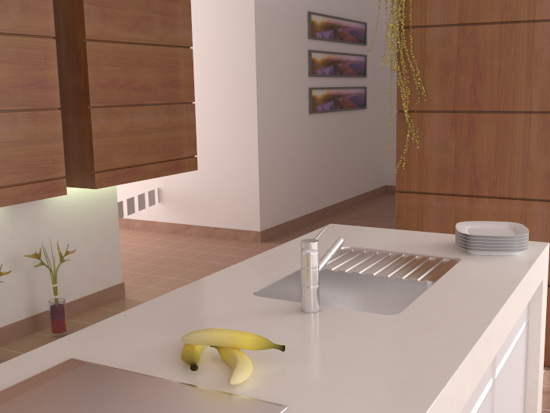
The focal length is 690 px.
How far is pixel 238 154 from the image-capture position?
593 cm

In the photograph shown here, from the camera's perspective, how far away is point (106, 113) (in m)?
3.75

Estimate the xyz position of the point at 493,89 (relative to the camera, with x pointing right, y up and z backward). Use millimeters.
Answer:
(1008, 541, -3117)

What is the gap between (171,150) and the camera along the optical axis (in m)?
4.24

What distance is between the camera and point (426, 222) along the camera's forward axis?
339cm

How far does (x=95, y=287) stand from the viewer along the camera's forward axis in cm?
429

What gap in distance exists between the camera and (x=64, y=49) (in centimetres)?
368

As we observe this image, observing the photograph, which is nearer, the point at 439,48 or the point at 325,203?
the point at 439,48

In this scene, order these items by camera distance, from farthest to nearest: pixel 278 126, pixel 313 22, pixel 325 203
1. pixel 325 203
2. pixel 313 22
3. pixel 278 126

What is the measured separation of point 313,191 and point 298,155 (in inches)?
19.2

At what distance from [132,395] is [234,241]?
190 inches

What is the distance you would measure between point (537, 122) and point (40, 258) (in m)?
2.59

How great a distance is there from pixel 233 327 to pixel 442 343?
461 millimetres

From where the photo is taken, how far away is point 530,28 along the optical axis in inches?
118

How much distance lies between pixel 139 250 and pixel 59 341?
14.3ft

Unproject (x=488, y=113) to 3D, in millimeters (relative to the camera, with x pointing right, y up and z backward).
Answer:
(992, 430, -3147)

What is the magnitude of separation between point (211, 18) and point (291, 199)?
1755 mm

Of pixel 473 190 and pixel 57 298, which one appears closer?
pixel 473 190

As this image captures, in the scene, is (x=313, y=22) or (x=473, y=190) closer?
(x=473, y=190)

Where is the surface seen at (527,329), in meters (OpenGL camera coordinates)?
(0.83, -0.40, -2.21)

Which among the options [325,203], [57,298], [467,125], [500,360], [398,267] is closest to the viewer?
[500,360]

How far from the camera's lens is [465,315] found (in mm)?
1582

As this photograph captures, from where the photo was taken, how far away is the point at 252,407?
1.15m
